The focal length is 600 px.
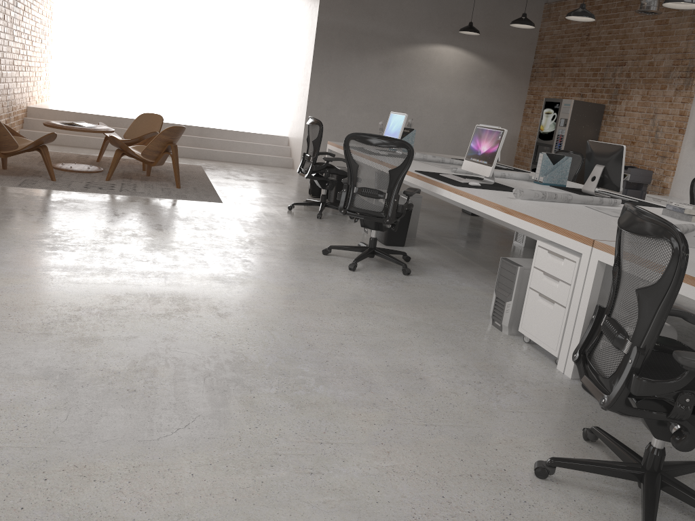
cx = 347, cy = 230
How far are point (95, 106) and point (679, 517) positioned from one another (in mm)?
12384

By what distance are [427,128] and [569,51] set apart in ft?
8.95

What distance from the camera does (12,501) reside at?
1.80 m

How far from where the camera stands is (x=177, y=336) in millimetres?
3110

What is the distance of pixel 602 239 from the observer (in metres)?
3.21

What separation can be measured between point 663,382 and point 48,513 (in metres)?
1.91

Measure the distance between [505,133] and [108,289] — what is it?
3253mm

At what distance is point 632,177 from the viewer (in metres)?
8.43

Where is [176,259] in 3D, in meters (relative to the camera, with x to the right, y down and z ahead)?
(-1.26, 0.22, 4.44)

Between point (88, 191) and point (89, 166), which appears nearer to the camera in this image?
point (88, 191)

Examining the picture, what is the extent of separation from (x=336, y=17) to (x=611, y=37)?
440 cm

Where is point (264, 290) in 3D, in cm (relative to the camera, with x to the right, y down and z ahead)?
(-56, 40, 403)

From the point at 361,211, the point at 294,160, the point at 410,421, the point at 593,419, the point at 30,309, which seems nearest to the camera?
the point at 410,421

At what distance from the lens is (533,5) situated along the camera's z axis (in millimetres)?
11070

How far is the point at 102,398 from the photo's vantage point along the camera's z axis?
7.98ft

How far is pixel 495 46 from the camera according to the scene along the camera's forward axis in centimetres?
1104

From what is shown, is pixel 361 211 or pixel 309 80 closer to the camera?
pixel 361 211

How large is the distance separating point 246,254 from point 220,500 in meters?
3.02

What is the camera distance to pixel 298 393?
106 inches

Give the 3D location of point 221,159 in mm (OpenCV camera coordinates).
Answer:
(-2210, -1247, 10551)

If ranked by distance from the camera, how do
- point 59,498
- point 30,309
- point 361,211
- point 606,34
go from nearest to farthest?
point 59,498 < point 30,309 < point 361,211 < point 606,34

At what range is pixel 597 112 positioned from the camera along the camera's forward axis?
9442mm

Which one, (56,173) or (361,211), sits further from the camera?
(56,173)
